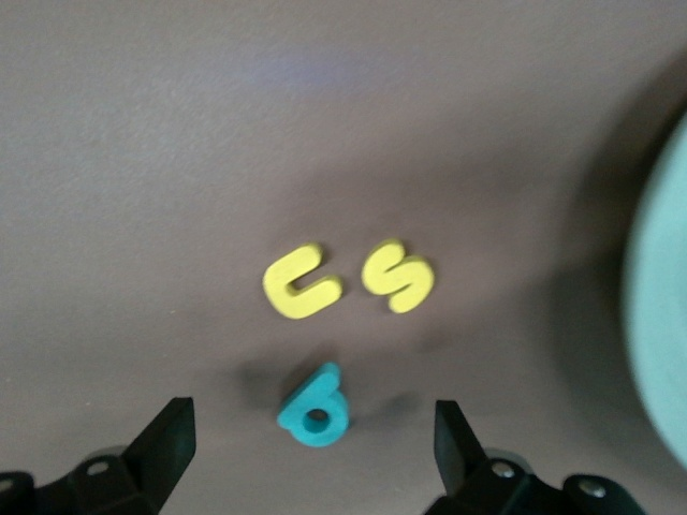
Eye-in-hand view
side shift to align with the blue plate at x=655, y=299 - Right: 0.104 meters
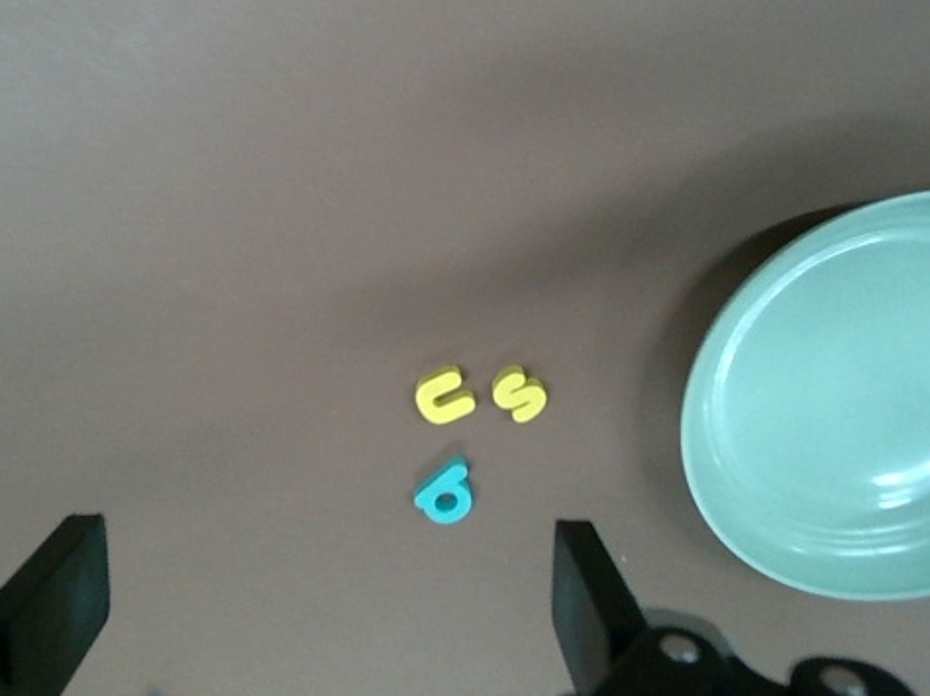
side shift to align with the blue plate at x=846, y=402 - Right: 0.224 meters
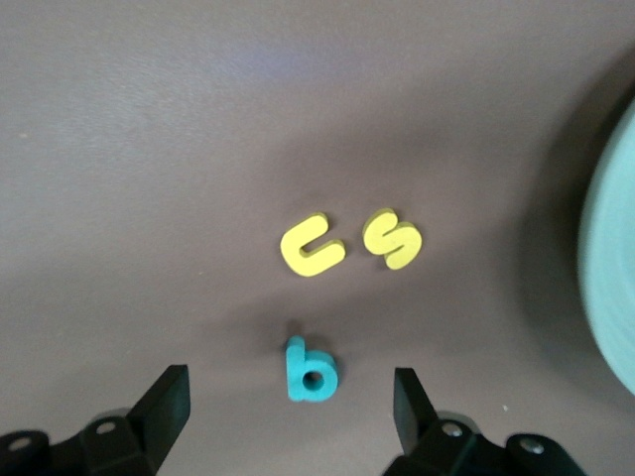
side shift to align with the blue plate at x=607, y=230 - Right: 0.117 meters
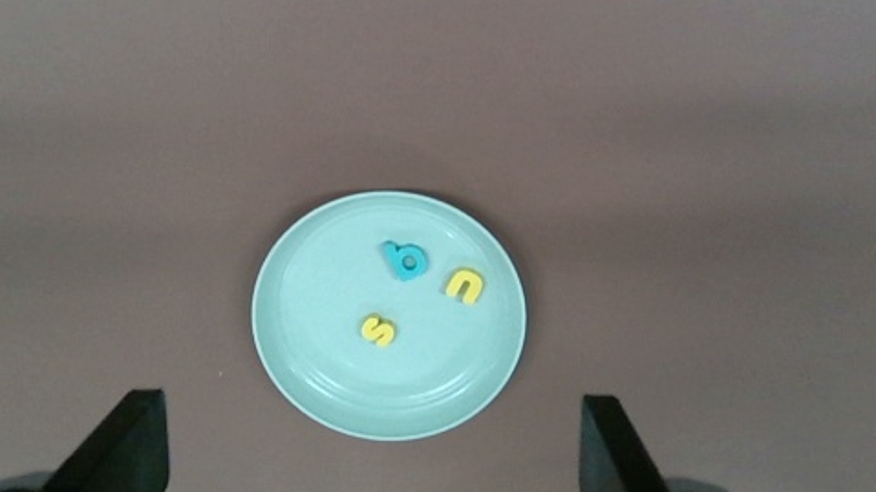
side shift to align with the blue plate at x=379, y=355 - Left: 0.022 meters
